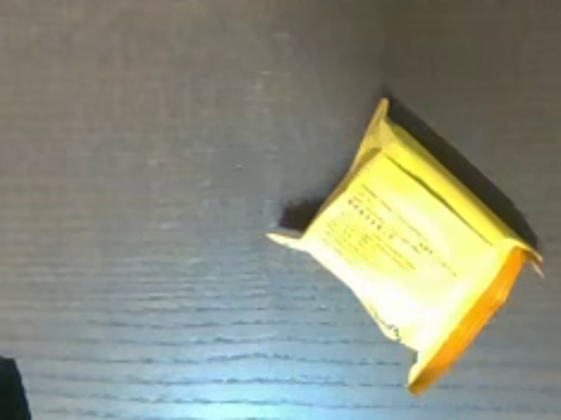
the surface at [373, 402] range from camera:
270 mm
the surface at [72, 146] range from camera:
284 mm
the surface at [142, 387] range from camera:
282 mm
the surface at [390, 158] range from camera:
243 mm
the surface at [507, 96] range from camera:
261 mm
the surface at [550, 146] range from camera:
259 mm
